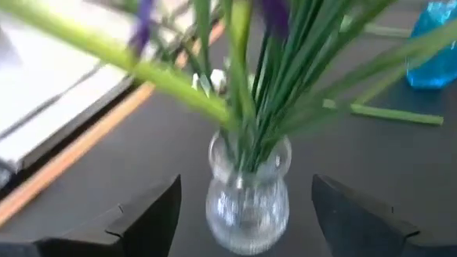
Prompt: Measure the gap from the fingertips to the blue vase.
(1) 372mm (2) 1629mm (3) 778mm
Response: (1)

